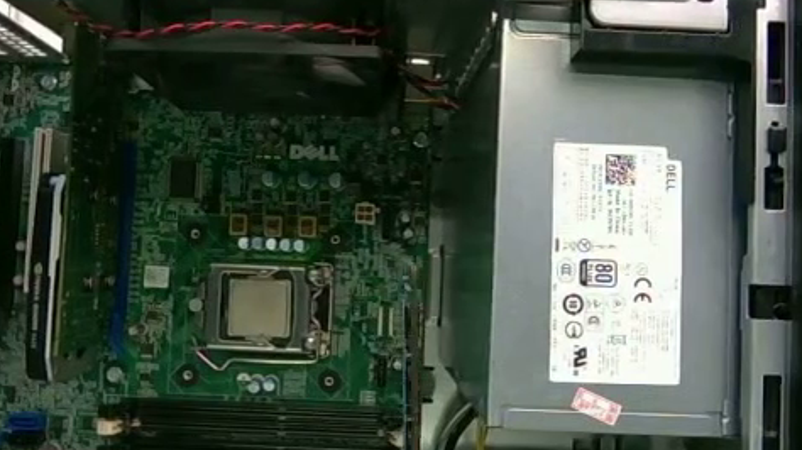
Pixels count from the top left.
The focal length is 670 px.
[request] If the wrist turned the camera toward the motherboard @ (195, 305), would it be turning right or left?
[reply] left
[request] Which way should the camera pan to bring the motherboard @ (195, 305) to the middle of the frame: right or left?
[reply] left
